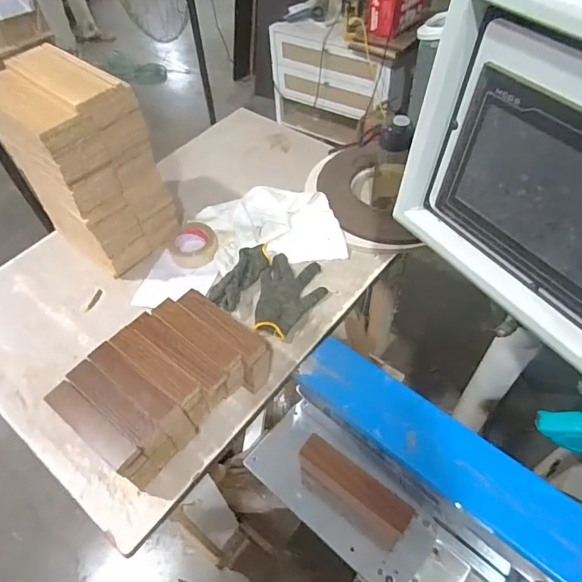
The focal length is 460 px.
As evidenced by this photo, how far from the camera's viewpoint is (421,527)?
0.664m

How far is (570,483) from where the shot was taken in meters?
1.025

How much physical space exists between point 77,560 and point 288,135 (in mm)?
1511

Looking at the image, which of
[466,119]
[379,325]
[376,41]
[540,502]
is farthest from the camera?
[376,41]

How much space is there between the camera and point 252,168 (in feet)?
4.122

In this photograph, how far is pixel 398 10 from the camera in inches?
76.28

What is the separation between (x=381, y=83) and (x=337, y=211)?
127.0 centimetres

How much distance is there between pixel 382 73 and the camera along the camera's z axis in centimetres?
204.4

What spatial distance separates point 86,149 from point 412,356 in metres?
1.394

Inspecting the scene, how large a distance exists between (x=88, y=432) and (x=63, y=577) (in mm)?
1212

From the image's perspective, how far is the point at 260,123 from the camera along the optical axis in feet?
4.450

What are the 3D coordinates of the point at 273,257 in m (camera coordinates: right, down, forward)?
(-0.038, -0.073, 1.013)

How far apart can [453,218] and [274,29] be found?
225.6 centimetres

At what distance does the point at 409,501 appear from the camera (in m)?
0.671

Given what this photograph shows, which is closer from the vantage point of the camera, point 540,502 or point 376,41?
point 540,502

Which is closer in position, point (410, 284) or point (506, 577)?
point (506, 577)

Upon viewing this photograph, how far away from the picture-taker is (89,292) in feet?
3.328

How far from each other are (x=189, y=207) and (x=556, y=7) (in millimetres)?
953

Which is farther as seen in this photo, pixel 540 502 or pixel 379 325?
pixel 379 325

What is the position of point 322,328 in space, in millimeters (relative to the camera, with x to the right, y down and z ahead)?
(63, 74, 918)

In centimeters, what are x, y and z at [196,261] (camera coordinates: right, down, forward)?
(-21.1, -6.5, 102.4)

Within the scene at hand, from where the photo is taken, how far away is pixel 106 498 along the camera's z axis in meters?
0.740

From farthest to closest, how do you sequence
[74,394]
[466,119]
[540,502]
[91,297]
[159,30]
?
[159,30]
[91,297]
[74,394]
[540,502]
[466,119]
